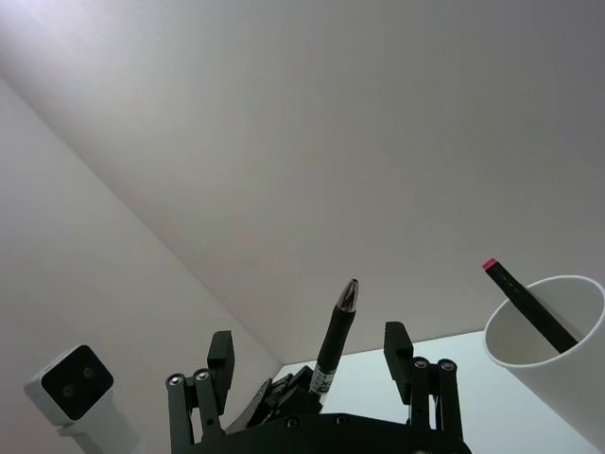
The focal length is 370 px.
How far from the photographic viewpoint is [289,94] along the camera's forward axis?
1.425 feet

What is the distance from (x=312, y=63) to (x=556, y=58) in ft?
0.720

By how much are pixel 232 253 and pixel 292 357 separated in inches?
13.14

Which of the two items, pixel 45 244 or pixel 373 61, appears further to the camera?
pixel 45 244

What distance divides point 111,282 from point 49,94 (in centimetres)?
39.6

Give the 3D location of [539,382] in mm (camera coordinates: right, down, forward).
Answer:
(162, 105, 249)

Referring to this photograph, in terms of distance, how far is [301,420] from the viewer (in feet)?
0.379

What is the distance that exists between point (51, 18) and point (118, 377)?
59.9 cm

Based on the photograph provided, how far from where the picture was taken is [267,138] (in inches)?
19.51

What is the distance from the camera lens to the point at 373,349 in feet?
2.203

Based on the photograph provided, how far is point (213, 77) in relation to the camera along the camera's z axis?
0.478m

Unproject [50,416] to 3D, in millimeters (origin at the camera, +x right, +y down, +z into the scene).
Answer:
(-178, 135, 263)

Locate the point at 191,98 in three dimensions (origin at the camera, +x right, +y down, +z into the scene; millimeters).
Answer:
(-153, -182, 524)

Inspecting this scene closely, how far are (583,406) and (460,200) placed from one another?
218 millimetres

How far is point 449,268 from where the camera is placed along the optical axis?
18.65 inches

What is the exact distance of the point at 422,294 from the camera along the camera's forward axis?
20.80 inches

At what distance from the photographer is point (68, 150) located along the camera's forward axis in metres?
0.748

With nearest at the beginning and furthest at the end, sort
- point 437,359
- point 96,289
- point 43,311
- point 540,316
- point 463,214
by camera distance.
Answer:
1. point 540,316
2. point 463,214
3. point 437,359
4. point 43,311
5. point 96,289

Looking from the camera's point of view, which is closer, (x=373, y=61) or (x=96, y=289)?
(x=373, y=61)

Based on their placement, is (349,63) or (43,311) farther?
(43,311)

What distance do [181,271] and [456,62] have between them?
663mm

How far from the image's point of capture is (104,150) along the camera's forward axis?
762 millimetres

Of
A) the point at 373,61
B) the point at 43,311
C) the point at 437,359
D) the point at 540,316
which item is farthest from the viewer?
the point at 43,311
